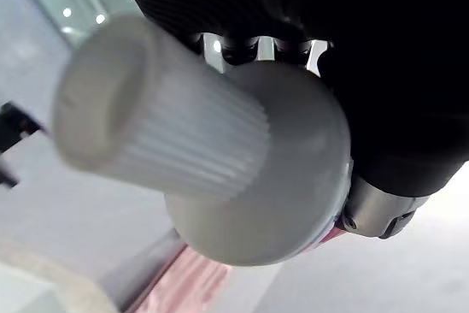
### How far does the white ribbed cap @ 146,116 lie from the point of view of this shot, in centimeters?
It's 4.8 centimeters away.

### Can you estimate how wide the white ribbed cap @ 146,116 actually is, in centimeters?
About 3.2 centimeters across.

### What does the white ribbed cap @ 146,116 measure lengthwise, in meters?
0.049 meters, roughly.

